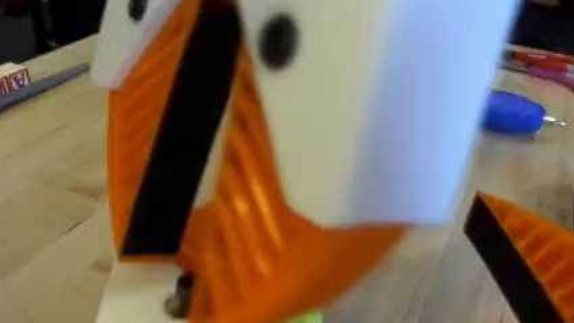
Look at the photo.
Give me the depth of pixel column 375, row 76. (in millimetres) No need to be exact.

87 mm

Give me the depth of pixel column 58, row 252. (in millimetres) No need to be exact.

383 mm

Give me the depth of pixel column 20, row 240. (in millimetres) No need to be exact.

389 mm

Give me the depth of pixel column 406, row 2. (in millimetres) No need to be exact.

86 mm

Give me the depth of pixel column 340, row 73. (in millimetres) No need to be exact.

90 mm

Give me the depth of pixel column 42, row 248. (in millimetres) No need to be exact.

384 mm

